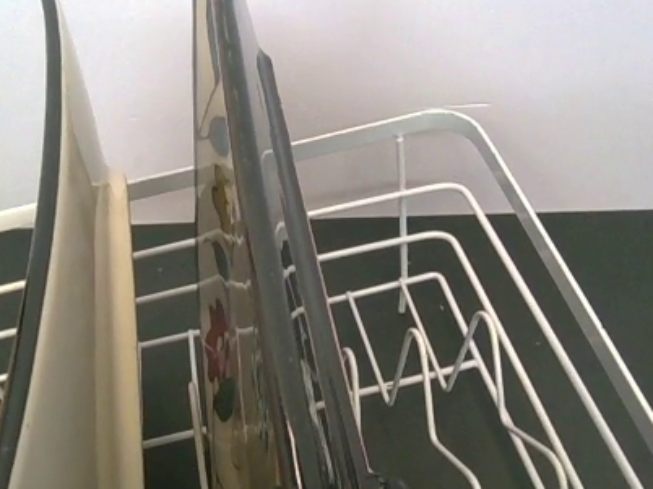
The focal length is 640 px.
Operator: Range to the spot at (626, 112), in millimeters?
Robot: Maybe 358 millimeters.
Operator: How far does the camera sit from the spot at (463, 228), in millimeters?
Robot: Roughly 398 millimeters.
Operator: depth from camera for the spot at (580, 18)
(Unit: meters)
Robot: 0.323 meters from the camera.
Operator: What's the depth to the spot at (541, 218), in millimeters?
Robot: 404 millimeters or so.
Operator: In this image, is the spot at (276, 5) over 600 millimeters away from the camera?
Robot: no
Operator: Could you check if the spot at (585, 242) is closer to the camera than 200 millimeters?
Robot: no
